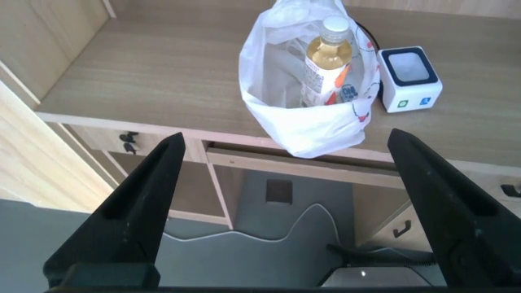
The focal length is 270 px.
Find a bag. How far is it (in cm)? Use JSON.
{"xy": [315, 130], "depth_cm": 39.5}
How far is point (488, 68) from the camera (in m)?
0.580
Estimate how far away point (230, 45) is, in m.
0.613
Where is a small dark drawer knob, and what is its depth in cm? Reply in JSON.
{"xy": [399, 233], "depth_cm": 78.1}
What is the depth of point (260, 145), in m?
0.487
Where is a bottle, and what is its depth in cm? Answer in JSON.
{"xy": [328, 55], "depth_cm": 38.8}
